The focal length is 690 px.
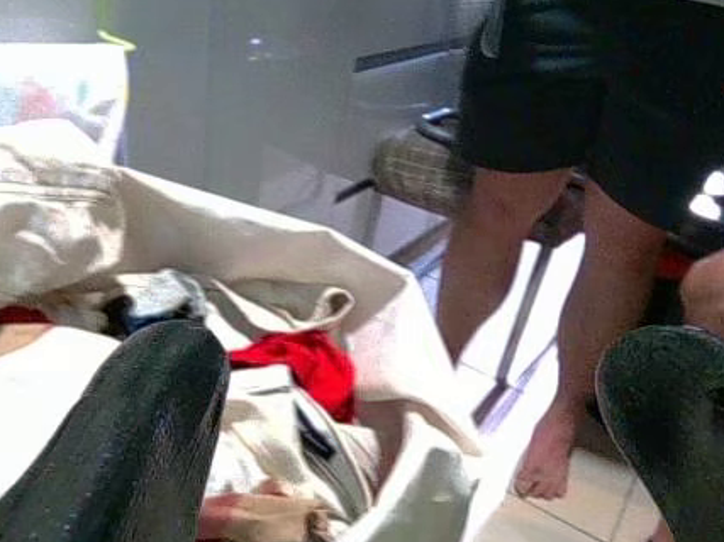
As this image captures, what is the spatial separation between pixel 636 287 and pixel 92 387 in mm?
1039

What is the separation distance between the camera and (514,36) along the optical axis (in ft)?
2.881

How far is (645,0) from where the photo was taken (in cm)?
79.3

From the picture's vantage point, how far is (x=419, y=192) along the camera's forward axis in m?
1.262

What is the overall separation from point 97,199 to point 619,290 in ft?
2.594

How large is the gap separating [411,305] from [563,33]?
51.8 centimetres

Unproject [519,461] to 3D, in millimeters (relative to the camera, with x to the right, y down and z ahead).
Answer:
(268, 325, 1149)

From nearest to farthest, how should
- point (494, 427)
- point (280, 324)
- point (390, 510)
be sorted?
1. point (390, 510)
2. point (280, 324)
3. point (494, 427)

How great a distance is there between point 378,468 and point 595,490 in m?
0.812

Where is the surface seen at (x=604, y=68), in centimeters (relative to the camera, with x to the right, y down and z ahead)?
(29.4, -24.5, 84.3)

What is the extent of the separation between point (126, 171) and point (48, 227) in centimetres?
11.5

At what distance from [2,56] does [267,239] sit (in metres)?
0.291

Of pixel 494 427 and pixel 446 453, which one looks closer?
pixel 446 453

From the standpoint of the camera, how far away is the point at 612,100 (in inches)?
33.85

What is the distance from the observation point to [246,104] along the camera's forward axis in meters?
0.961

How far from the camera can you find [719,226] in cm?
103.8

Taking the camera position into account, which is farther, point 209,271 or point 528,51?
point 528,51

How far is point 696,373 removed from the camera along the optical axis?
0.080 meters

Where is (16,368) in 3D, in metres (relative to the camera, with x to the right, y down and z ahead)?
(-0.189, 0.053, 0.372)

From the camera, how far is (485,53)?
35.77 inches

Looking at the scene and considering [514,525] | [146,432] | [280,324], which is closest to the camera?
[146,432]

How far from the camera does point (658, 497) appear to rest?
0.092 m
